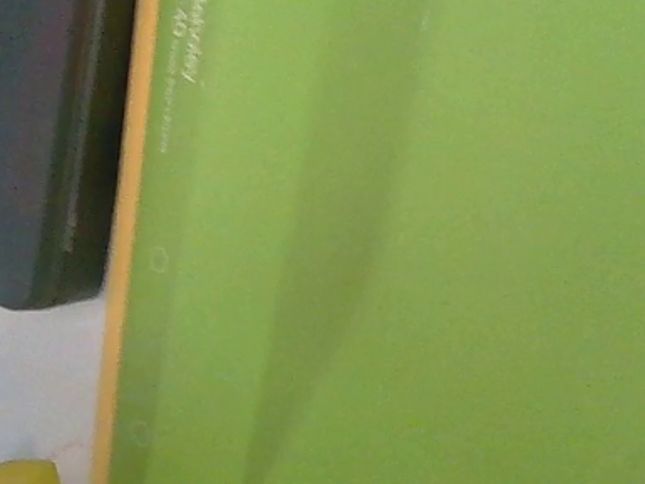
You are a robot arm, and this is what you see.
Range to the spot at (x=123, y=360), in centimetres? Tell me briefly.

17.6 centimetres or so.

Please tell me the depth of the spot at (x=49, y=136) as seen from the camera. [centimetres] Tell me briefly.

Around 16.8 centimetres.

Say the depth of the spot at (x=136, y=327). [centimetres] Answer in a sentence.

I'd say 17.2 centimetres.

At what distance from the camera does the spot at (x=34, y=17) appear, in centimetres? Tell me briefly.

Close to 16.8 centimetres.

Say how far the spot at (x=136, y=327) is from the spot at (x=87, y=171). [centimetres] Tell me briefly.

Around 4.3 centimetres, point to point.

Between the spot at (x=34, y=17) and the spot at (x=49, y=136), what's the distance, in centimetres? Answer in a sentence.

They're about 3.1 centimetres apart.

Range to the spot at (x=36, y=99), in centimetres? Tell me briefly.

Maybe 16.9 centimetres.

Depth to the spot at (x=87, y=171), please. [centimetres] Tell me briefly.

Close to 17.3 centimetres.

